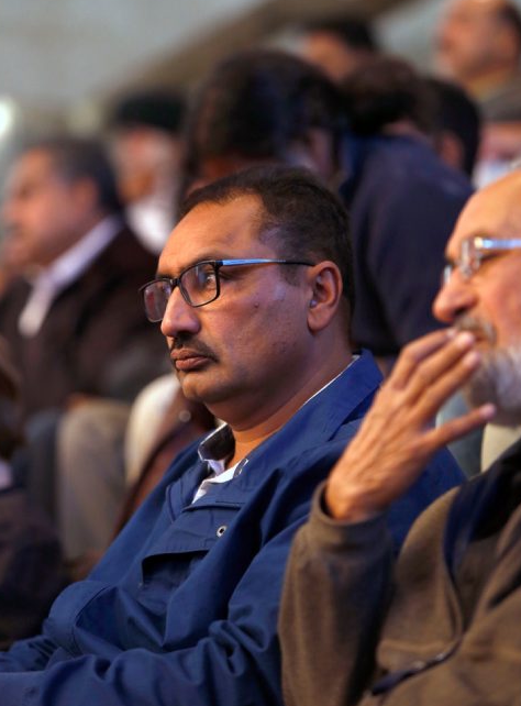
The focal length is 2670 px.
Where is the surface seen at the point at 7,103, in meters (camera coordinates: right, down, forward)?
(-1.49, -1.46, 15.63)

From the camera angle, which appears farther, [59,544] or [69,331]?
[69,331]

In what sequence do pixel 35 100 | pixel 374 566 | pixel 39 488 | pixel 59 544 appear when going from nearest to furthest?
pixel 374 566, pixel 59 544, pixel 39 488, pixel 35 100

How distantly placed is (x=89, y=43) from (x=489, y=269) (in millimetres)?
13108

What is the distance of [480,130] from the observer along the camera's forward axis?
8344 mm

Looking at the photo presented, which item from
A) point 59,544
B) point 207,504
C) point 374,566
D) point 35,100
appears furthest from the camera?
point 35,100

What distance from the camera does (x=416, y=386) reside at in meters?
3.20

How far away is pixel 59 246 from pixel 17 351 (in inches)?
16.6

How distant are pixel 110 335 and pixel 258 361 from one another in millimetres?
4571

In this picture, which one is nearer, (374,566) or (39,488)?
(374,566)

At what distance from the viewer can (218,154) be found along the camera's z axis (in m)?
6.53

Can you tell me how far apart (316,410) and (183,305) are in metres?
0.33

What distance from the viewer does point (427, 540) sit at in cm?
346

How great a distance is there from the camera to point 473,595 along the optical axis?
332 cm

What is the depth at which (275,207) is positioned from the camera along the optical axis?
453 cm

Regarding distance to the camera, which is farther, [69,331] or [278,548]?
[69,331]

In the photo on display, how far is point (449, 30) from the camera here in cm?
1034

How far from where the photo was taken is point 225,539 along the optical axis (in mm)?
3918

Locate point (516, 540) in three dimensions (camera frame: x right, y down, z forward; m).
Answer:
(0.31, 0.23, 3.22)

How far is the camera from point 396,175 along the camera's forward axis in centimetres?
640

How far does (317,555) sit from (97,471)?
4.56 meters

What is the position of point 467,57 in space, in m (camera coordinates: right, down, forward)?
(0.80, -1.14, 10.27)

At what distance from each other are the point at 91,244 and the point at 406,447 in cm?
650
